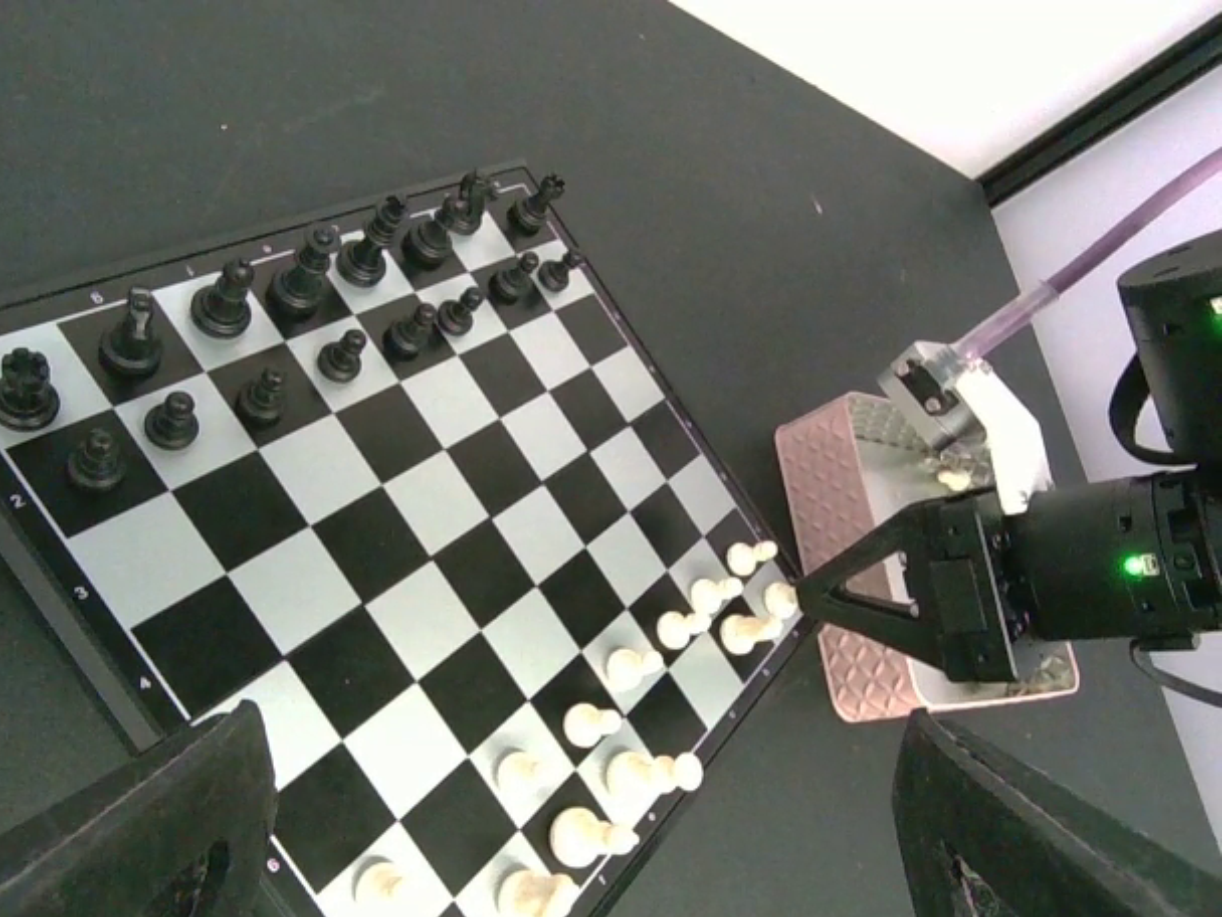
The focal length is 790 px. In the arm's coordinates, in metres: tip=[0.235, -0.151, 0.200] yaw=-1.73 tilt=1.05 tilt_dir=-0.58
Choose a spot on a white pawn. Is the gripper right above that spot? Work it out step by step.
White pawn: pixel (581, 835)
Spot straight below the gripper: (241, 825)
Gap right in the image ≈ 0.111 m
Gap up in the image ≈ 0.002 m
Image right, in the arm's axes = (cos(yaw), sin(yaw)) = (cos(-1.73), sin(-1.73)) = (-0.159, -0.987)
Image up, in the arm's axes = (-sin(yaw), cos(yaw)) = (0.987, -0.159)
Move = gap right · image right + gap up · image up = 0.111 · (-0.159, -0.987) + 0.002 · (0.987, -0.159) = (-0.016, -0.110) m
Target = tip + move = (0.235, -0.151) + (-0.016, -0.110) = (0.219, -0.261) m
Length of the move = √((-0.016)² + (-0.110)²) = 0.111 m
Lined up (within 0.02 m)? 0.111 ≥ 0.02, so no
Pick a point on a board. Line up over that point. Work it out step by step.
Board: pixel (411, 564)
Spot straight below the gripper: (241, 825)
Gap right in the image ≈ 0.042 m
Gap up in the image ≈ 0.090 m
Image right, in the arm's axes = (cos(yaw), sin(yaw)) = (cos(-1.73), sin(-1.73)) = (-0.159, -0.987)
Image up, in the arm's axes = (-sin(yaw), cos(yaw)) = (0.987, -0.159)
Move = gap right · image right + gap up · image up = 0.042 · (-0.159, -0.987) + 0.090 · (0.987, -0.159) = (0.082, -0.056) m
Target = tip + move = (0.235, -0.151) + (0.082, -0.056) = (0.317, -0.207) m
Length of the move = √(0.082² + (-0.056)²) = 0.099 m
Already lined up (within 0.02 m)? 0.099 ≥ 0.02, so no
